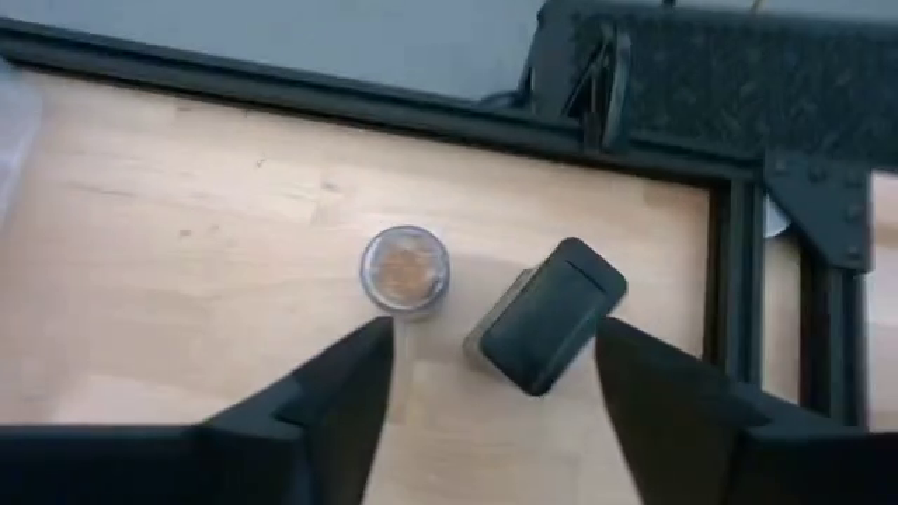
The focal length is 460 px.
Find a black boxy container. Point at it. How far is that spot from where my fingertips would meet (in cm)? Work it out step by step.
Where the fingertips would meet: pixel (496, 331), depth ≈ 10.9 cm
Black boxy container: pixel (546, 317), depth ≈ 16.7 cm
Forward = object depth − fingertip depth = 16.7 − 10.9 = 5.8 cm
Right of the fingertips ≈ 2.4 cm
Down from the fingertips ≈ 0.5 cm
Straight-line distance = √(forward² + right² + down²) = √(5.8² + 2.4² + 0.5²) = 6.3 cm
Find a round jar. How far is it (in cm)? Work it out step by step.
Pixel: (406, 267)
Edge pixels: (359, 270), (449, 270)
Size in pixels = 449 − 359 = 90 px
Physical size ≈ 3.8 cm
Depth = focal length × physical size / size in pixels = 460 × 3.8 / 90 = 19.4 cm
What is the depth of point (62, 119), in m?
0.257
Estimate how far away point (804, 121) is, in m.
0.588
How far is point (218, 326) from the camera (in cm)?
23.8
